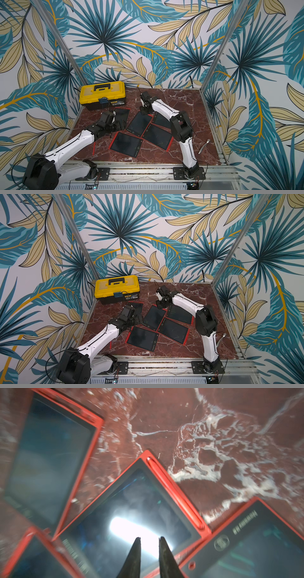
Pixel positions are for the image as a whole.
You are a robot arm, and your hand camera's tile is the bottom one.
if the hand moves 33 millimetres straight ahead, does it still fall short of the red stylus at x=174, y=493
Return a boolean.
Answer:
true
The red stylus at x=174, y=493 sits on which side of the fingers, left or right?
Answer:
right
